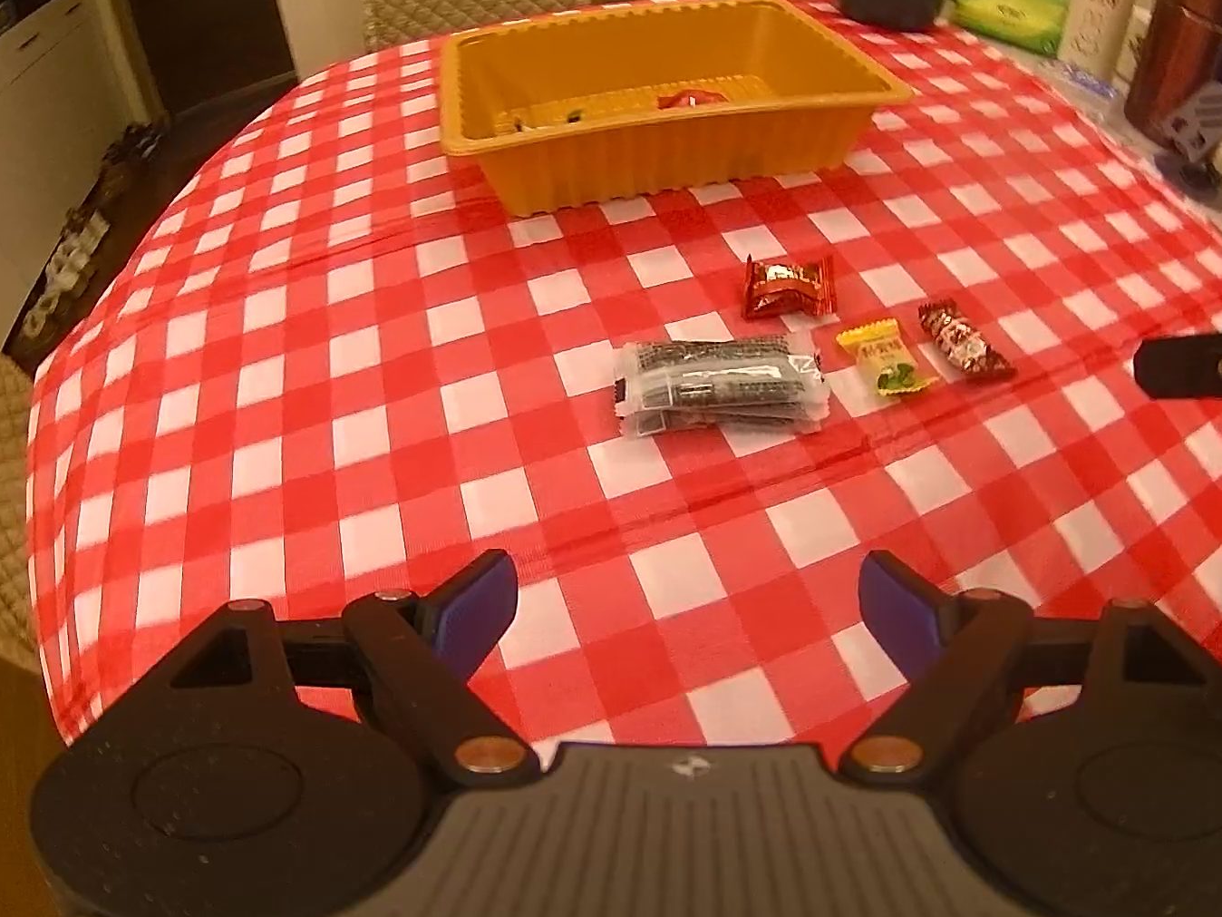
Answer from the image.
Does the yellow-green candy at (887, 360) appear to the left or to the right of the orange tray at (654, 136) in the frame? right
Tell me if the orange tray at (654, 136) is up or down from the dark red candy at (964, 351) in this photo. up
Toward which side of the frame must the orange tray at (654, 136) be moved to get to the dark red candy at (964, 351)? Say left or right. right
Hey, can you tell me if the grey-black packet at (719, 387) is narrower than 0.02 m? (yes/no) No.
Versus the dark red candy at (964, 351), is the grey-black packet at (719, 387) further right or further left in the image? left
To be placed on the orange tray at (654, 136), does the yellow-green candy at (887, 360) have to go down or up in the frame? up
